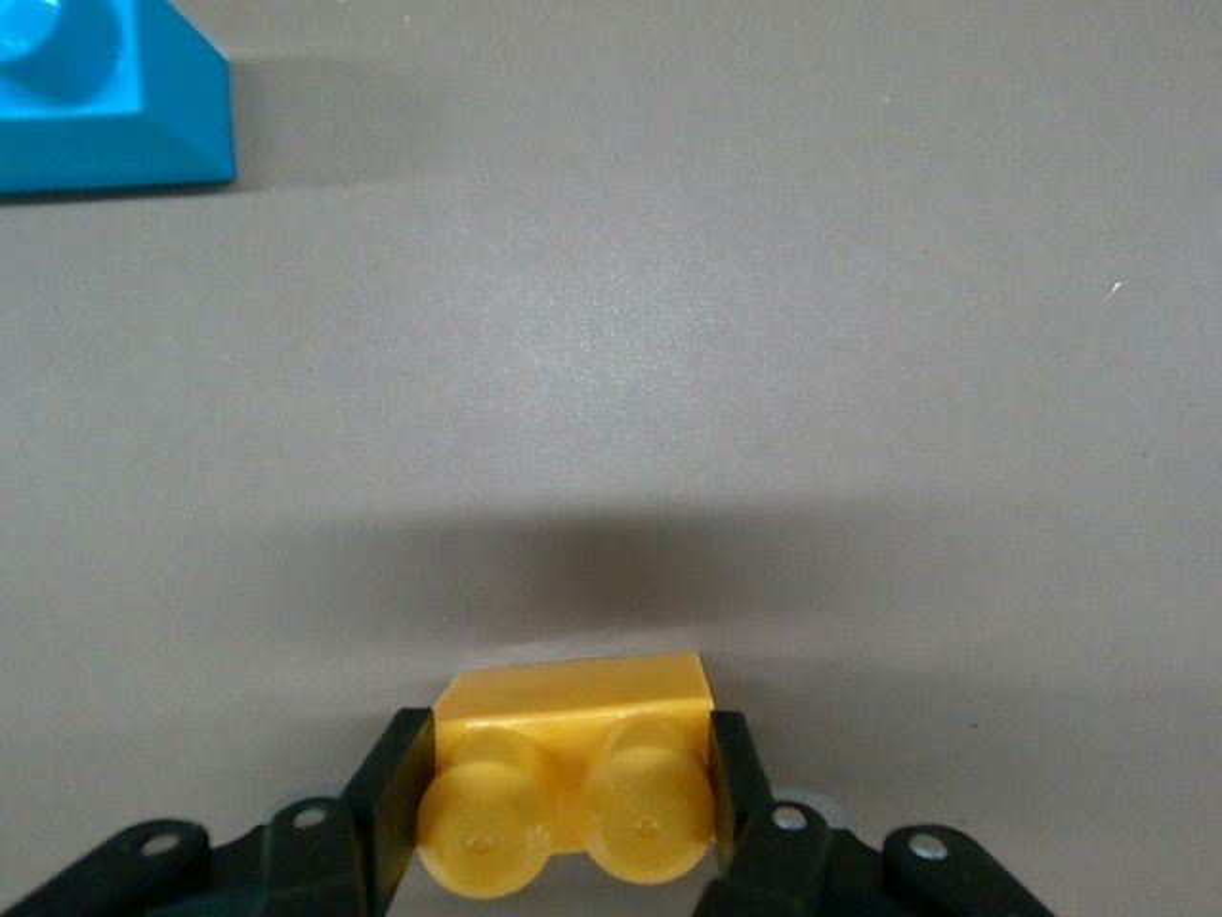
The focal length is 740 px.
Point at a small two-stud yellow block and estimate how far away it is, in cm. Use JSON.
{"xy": [562, 755], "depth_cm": 16.0}
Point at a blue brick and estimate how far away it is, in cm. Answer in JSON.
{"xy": [111, 86], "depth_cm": 14.6}
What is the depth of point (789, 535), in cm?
19.0
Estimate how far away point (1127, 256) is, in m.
0.188
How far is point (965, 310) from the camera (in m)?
0.189
